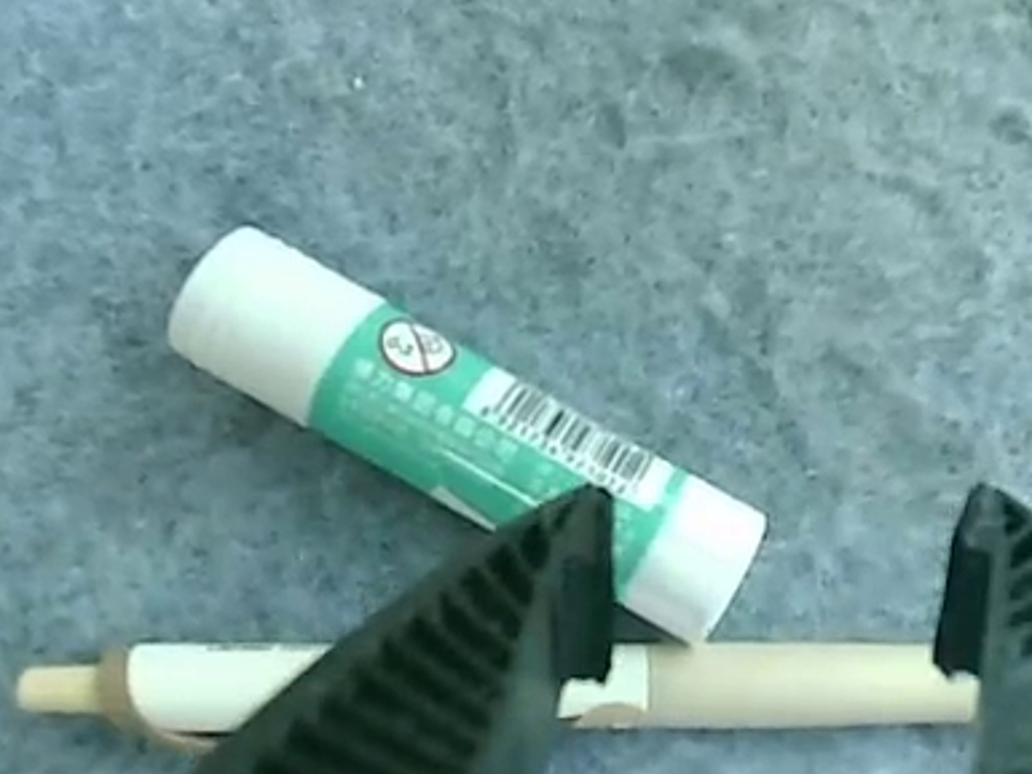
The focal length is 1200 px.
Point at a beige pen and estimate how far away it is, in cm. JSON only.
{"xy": [180, 692], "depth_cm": 14.7}
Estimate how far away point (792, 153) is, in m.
0.193
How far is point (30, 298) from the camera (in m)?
0.167
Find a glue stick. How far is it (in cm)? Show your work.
Position in the image: (312, 344)
Edge pixels: (189, 275), (738, 584)
Size in pixels = √((738 − 189)² + (584 − 275)²) = 630 px
Real size ≈ 8.0 cm
Distance = focal length × real size ÷ size in pixels = 1200 × 8.0 ÷ 630 = 15.2 cm
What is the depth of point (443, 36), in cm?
19.0
